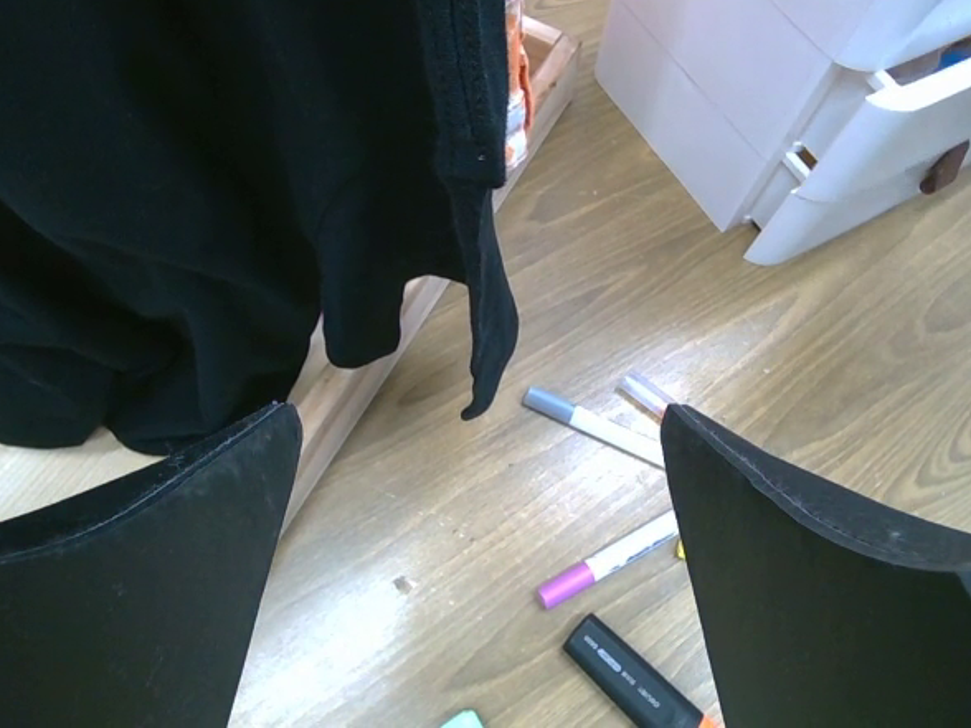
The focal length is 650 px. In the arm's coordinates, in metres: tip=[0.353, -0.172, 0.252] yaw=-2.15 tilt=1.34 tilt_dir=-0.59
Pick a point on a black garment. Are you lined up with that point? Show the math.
Black garment: at (189, 151)
Where the gripper would land if it went straight down: (472, 560)
Gap right in the image ≈ -0.089 m
Gap up in the image ≈ 0.089 m
Image right, in the arm's axes = (cos(yaw), sin(yaw)) = (cos(-2.15), sin(-2.15)) = (-0.547, -0.837)
Image up, in the arm's axes = (-sin(yaw), cos(yaw)) = (0.837, -0.547)
Move = gap right × image right + gap up × image up = -0.089 × (-0.547, -0.837) + 0.089 × (0.837, -0.547) = (0.123, 0.026) m
Target = tip + move = (0.353, -0.172) + (0.123, 0.026) = (0.476, -0.146) m
Distance to move = √(0.123² + 0.026²) = 0.126 m
Lined up (within 0.02 m)? 0.126 ≥ 0.02, so no
